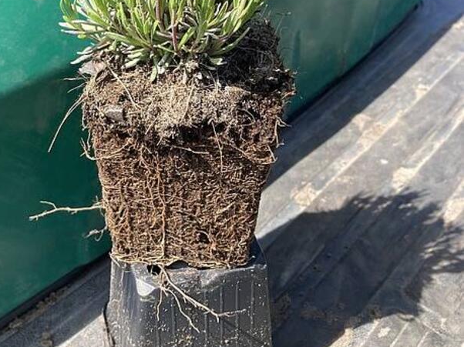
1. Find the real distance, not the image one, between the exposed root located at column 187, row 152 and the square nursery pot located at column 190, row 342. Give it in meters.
Approx. 0.111 m.
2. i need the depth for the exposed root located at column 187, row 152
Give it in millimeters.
Approx. 517 mm.
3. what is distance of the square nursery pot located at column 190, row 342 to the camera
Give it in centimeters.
Approx. 56.6 cm.
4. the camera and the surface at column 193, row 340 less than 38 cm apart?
No.
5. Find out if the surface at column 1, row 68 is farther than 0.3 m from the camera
Yes.
